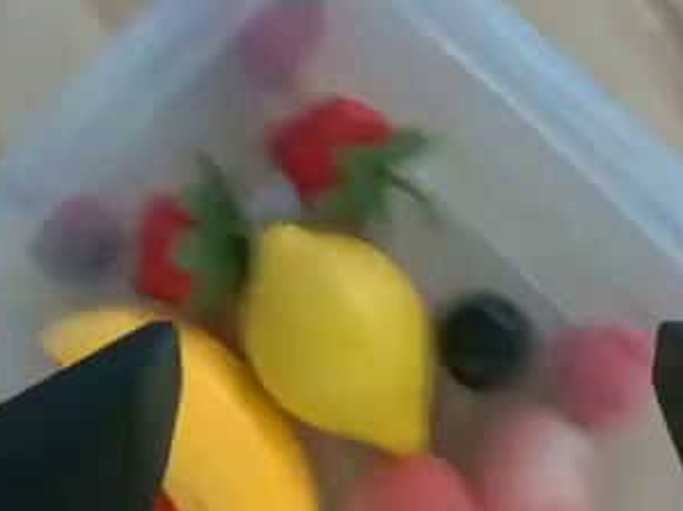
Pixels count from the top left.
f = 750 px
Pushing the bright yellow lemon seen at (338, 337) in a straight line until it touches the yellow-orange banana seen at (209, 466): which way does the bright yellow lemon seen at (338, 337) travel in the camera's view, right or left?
Left
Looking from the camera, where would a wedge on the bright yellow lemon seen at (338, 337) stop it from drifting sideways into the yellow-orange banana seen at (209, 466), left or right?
Left
